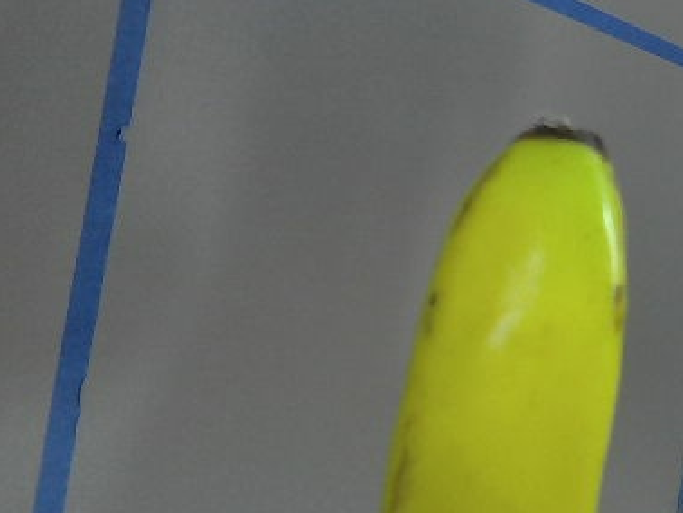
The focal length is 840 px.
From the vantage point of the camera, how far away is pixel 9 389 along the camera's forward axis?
27.6 cm

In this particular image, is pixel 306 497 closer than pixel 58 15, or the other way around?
pixel 58 15

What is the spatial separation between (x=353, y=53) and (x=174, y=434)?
16.1cm

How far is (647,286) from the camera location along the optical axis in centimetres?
47.0

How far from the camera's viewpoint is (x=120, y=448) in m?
0.301

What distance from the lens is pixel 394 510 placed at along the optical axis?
0.427 ft

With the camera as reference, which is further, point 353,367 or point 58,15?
point 353,367

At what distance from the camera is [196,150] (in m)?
0.300

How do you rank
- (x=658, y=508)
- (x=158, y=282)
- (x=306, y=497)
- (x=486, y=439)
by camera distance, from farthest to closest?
1. (x=658, y=508)
2. (x=306, y=497)
3. (x=158, y=282)
4. (x=486, y=439)

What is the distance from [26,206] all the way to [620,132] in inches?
11.92

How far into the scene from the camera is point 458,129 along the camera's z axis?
37.0 cm

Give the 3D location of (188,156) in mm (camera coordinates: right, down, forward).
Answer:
(-54, -35, 299)

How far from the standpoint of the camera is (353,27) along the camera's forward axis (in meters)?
0.330

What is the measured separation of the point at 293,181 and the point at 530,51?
14.3 cm

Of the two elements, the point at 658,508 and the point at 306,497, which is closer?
the point at 306,497

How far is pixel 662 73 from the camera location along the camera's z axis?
1.479ft

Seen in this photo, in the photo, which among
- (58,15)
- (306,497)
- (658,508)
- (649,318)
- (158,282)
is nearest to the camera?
(58,15)

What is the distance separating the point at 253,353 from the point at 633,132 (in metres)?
0.247

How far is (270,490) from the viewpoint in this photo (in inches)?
13.37

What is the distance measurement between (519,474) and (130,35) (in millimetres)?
213

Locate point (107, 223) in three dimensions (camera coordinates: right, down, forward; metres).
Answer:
(-0.078, -0.011, 0.286)

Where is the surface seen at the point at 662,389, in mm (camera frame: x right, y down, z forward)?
(191, 79, 493)

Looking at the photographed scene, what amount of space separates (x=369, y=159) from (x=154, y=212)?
9.4 centimetres
